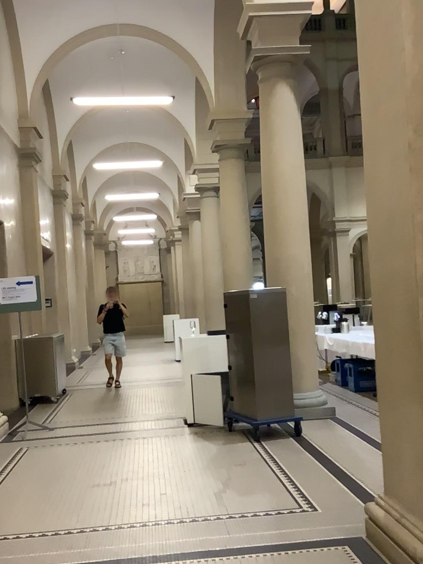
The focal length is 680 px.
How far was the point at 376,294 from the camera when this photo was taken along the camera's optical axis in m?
3.50

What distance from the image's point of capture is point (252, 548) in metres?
3.72

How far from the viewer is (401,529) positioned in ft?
11.0

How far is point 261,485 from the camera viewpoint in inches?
192

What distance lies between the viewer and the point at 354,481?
192 inches

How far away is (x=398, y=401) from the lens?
11.3ft

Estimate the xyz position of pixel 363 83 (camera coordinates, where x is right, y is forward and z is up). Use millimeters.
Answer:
(822, 3719, 1070)

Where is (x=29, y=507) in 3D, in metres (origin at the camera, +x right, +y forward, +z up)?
(-1.26, 4.64, -1.56)

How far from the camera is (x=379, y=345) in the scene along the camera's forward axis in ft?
11.6

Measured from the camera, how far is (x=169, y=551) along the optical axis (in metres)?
3.73

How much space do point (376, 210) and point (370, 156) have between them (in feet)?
0.95

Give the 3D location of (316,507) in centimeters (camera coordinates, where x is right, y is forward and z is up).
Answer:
(67, 436, -145)

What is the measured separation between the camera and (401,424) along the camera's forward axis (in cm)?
344
